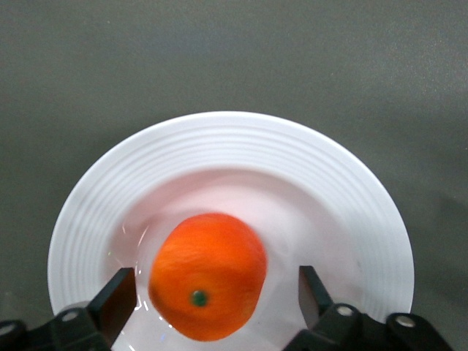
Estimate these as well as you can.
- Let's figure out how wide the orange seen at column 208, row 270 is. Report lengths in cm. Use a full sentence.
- Side to side, the width of the orange seen at column 208, row 270 is about 5.7 cm.
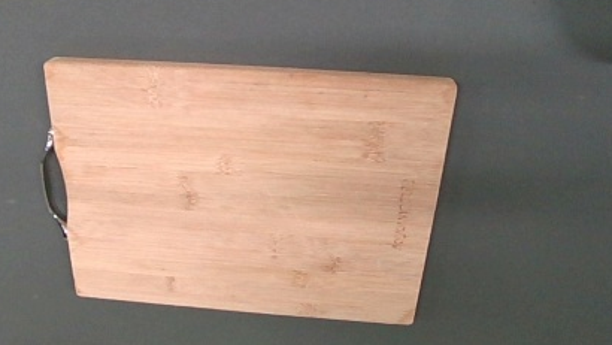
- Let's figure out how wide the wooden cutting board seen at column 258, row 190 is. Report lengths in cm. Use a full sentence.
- Side to side, the width of the wooden cutting board seen at column 258, row 190 is about 32.2 cm.
